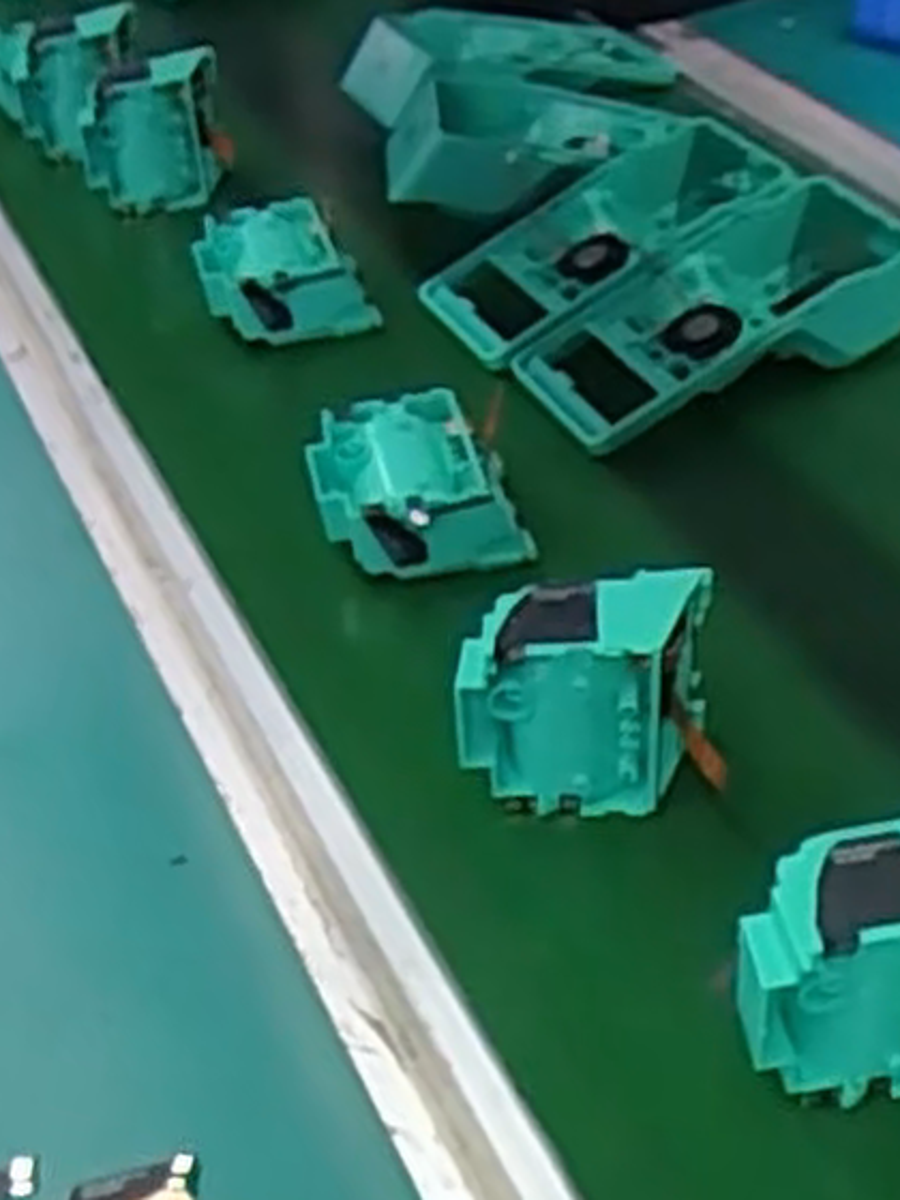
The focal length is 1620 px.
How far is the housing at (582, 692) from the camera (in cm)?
52.5
